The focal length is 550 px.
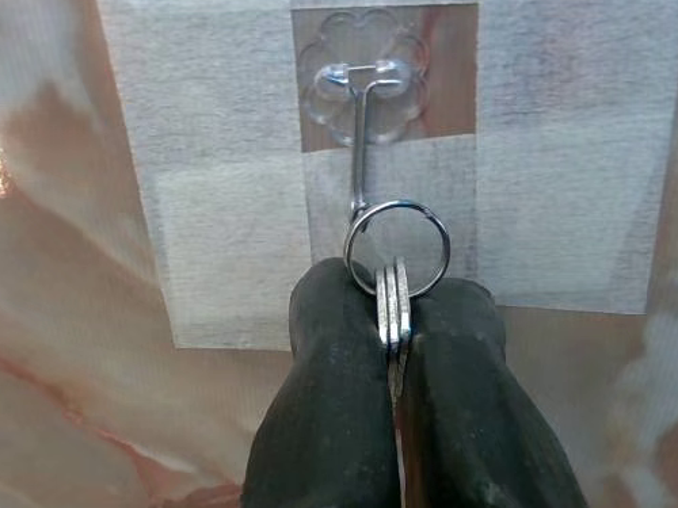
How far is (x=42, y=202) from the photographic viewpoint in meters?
0.11

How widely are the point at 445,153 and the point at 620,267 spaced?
0.133 feet

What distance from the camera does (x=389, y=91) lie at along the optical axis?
3.75 inches

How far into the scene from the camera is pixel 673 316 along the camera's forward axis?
107mm

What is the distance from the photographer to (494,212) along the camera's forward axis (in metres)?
0.10

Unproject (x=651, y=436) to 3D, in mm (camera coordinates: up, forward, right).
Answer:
(-41, 120, 70)

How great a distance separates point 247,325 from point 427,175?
49 millimetres

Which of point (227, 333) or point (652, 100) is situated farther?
point (227, 333)

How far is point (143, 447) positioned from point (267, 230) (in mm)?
71

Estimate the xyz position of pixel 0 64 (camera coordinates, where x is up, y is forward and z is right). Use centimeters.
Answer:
(3.4, 10.0, -6.0)

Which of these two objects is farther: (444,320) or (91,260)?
(91,260)

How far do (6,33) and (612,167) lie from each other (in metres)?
0.11

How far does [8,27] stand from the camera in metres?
0.10

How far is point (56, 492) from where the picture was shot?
147 millimetres

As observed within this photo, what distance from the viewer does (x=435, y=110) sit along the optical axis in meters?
0.10

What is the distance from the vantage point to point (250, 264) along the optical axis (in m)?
0.11

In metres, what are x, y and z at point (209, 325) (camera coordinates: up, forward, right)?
(-0.016, 0.118, -0.028)

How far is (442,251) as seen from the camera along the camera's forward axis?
0.11m

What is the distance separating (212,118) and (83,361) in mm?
67
